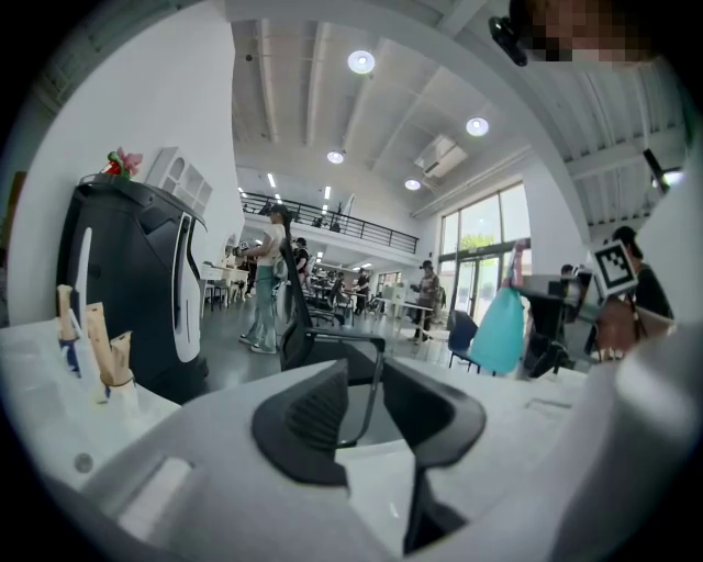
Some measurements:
1. Range to pixel (314, 193)? Give it in meters. Round it. Format: JSON
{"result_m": 6.3}
2. Tell me the distance from the camera to pixel (249, 336). Give it in meters. Round it. Format: JSON
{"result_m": 1.6}
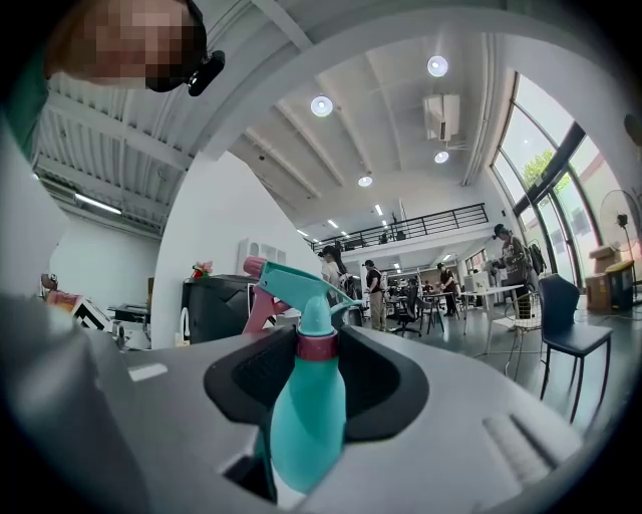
3. Range to pixel (265, 165)? Give it in meters. Round it. Format: JSON
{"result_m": 4.9}
4. Tell me the distance from the camera to pixel (311, 152). Give it in meters. Round it. Format: JSON
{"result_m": 4.8}
